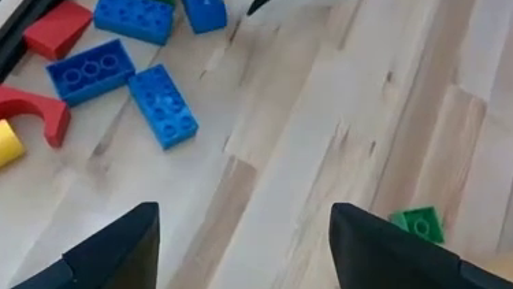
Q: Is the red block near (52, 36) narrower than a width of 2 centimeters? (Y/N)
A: N
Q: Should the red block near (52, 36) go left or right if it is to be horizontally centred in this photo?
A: Right
